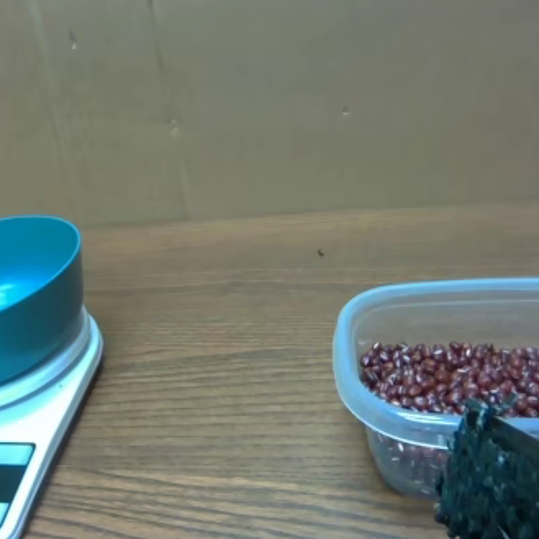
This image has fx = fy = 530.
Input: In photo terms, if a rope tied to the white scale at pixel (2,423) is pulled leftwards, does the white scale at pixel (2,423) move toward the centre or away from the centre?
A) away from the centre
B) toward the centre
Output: A
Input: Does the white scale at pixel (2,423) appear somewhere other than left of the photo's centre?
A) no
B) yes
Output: A
